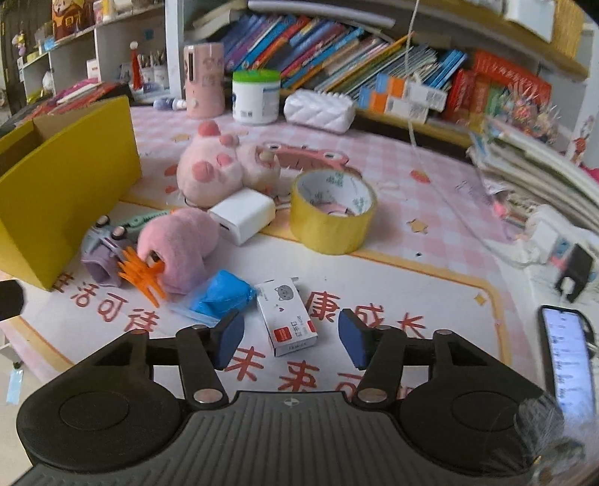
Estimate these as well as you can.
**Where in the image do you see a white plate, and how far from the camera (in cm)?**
I can't answer that: there isn't a white plate in the photo.

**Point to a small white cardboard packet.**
(x=286, y=316)

